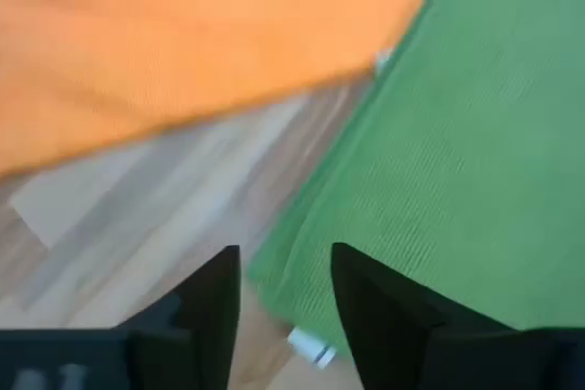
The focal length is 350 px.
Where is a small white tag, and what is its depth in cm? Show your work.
Pixel: (311, 347)
Edges: (291, 332), (330, 361)
Apparent size = √((330 - 291)² + (361 - 332)²) = 49 px
Actual size ≈ 2.1 cm
Distance from the camera = focal length · actual size / apparent size = 350 · 2.1 / 49 = 15.0 cm
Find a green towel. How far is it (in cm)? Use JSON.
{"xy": [465, 185], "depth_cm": 17.2}
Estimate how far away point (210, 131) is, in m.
0.200
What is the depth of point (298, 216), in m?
0.179
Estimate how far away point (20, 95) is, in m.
0.219
